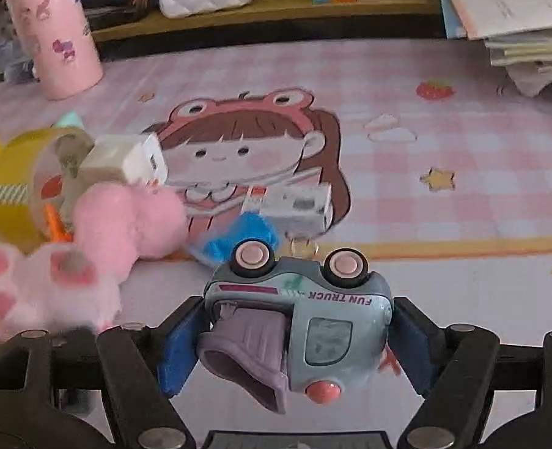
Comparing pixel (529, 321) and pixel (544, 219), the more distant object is pixel (544, 219).
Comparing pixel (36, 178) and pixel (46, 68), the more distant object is pixel (46, 68).
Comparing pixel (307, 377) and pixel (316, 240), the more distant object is pixel (316, 240).
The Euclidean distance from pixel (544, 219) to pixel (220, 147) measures 25.8 centimetres.
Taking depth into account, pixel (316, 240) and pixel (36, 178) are 18.1 centimetres apart.
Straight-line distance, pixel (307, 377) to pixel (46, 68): 52.9 centimetres.
